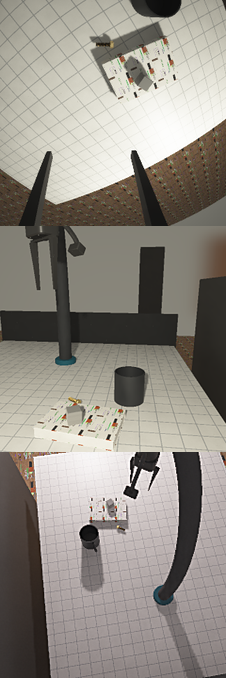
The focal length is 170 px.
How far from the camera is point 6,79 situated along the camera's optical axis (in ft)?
1.263

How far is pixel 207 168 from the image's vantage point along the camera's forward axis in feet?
7.017

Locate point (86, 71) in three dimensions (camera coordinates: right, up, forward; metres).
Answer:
(-0.068, 0.107, 0.415)

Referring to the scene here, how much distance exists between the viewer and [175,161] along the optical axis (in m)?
1.864

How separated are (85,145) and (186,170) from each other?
1.970 metres

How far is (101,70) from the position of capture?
0.421 m

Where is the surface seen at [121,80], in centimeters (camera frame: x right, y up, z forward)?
(2.3, 8.2, 41.9)

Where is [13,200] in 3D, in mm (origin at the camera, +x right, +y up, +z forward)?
(-1425, -1324, 1928)

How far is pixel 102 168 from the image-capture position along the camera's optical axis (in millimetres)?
625

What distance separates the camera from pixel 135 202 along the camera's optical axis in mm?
2284

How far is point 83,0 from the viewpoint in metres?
0.320

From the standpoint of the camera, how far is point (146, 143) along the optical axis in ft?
1.930

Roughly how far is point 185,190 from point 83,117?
2607 millimetres

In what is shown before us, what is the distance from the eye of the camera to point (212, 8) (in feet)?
1.195
